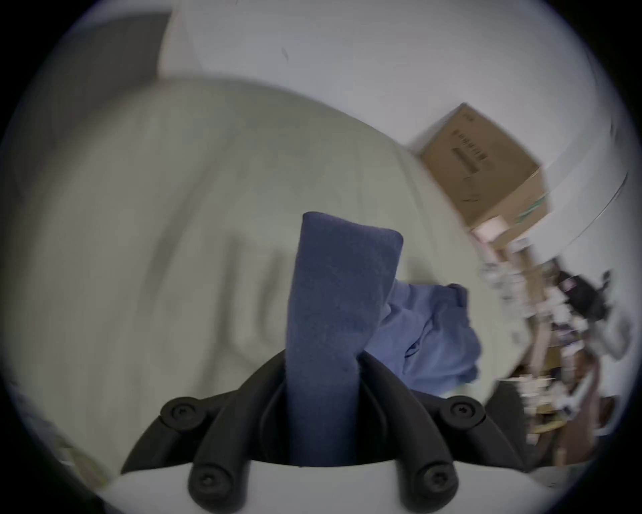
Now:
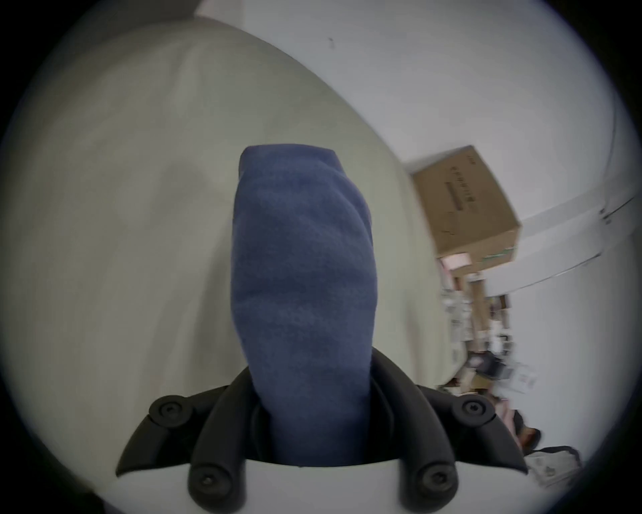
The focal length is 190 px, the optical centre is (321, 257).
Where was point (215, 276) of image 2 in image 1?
[156, 275]
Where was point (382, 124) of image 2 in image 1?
[366, 114]
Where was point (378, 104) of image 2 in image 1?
[353, 95]
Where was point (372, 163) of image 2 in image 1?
[358, 148]
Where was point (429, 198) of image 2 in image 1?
[443, 172]
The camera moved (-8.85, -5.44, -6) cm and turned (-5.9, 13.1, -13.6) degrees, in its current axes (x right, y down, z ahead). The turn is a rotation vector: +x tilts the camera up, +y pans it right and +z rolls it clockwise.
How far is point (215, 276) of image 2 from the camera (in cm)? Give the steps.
Same point in image 1: (156, 275)
Lens distortion: too large to triangulate
Depth ≈ 15.9 cm
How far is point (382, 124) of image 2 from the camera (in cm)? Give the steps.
Same point in image 1: (366, 114)
Lens distortion: too large to triangulate
Depth ≈ 80.8 cm
